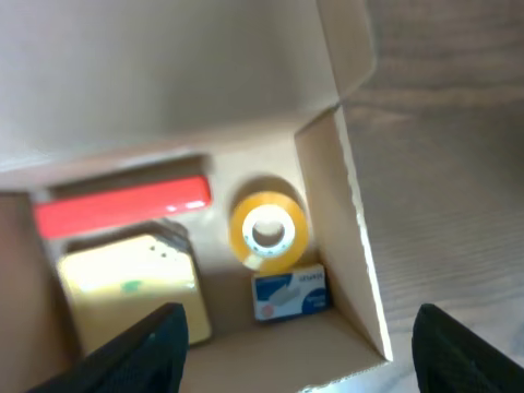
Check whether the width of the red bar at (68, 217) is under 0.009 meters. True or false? false
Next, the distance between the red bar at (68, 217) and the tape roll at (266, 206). 0.121 meters
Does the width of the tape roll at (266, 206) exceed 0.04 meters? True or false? true
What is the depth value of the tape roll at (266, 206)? 0.245 meters
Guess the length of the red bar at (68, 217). 0.102 meters
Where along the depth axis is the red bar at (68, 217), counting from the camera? 0.209 meters
